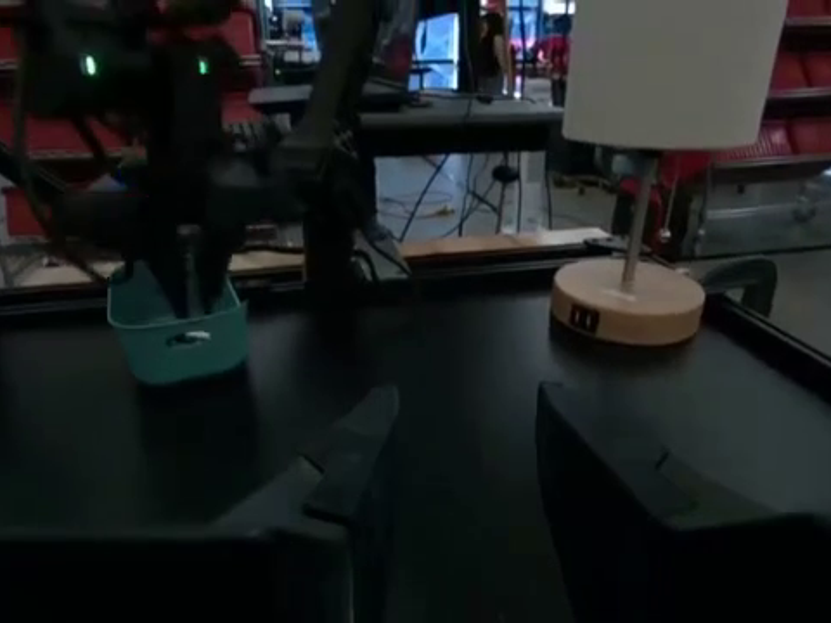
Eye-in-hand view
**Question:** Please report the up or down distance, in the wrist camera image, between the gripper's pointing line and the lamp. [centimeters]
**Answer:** To line the gripper up with the lamp in its own frame, it must move 8.8 cm up.

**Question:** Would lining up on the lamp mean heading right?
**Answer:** Yes.

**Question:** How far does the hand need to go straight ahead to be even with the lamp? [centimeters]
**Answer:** The fingertips would draw even with the lamp after a forward move of 37.0 cm.

